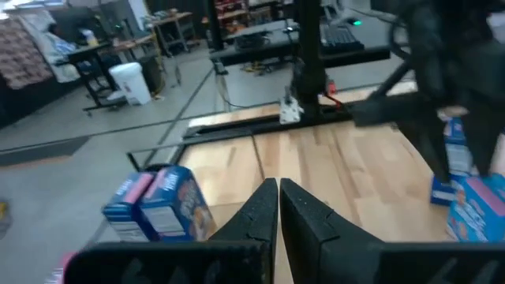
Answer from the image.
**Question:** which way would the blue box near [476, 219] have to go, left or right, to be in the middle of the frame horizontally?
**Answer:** Left

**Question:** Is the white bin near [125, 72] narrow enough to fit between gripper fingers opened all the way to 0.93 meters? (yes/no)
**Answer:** Yes

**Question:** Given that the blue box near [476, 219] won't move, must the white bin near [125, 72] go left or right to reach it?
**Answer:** Right

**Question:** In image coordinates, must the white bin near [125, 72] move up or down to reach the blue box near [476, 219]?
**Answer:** Down

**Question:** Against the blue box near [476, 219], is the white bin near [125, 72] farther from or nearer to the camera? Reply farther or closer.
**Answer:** Farther

